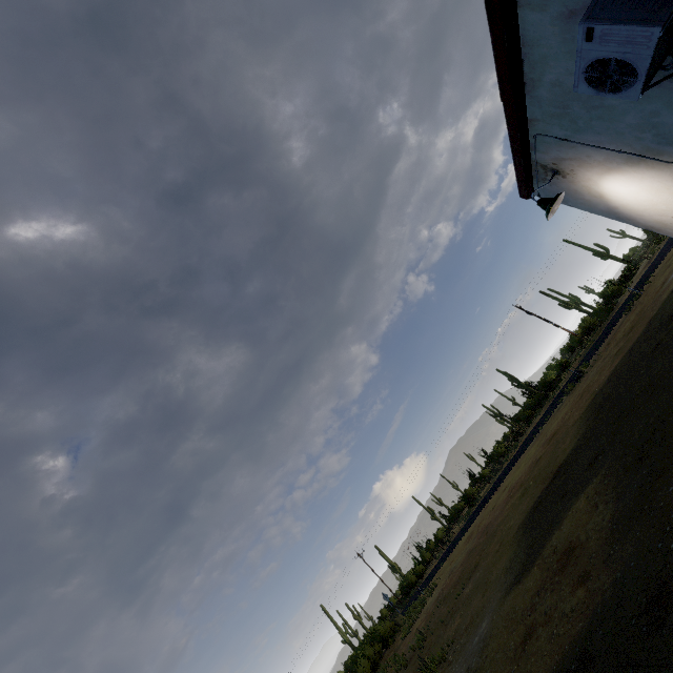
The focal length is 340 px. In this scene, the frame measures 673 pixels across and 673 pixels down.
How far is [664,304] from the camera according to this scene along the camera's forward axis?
1455 cm

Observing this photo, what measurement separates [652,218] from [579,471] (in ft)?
28.0

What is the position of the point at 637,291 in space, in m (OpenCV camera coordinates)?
(19.47, -2.89, 21.75)

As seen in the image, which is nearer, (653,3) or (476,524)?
(653,3)

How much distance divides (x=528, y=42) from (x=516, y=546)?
1422 cm

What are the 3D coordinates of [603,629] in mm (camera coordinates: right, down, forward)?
(3760, 4131, 4746)

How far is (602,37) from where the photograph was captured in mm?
2570

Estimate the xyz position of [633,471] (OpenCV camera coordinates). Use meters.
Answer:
(6.19, 2.82, 7.01)

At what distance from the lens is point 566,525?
336 inches

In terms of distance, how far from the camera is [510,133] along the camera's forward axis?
196 inches

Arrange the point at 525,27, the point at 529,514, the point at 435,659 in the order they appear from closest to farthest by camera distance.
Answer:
the point at 525,27 → the point at 435,659 → the point at 529,514

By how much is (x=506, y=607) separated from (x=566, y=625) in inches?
149

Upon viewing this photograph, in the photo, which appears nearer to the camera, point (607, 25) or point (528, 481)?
point (607, 25)

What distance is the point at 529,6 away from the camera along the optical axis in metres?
3.11

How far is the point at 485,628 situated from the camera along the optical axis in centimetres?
945

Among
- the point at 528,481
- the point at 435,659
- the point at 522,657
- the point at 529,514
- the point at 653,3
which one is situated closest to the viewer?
the point at 653,3

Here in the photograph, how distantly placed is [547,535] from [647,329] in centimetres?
1071

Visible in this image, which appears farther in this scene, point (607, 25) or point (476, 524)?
point (476, 524)

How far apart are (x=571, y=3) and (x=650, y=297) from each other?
22.1m

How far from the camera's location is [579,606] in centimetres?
576

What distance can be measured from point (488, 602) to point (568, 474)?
501 centimetres

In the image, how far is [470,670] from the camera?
8609mm

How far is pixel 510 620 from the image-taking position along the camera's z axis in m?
8.13
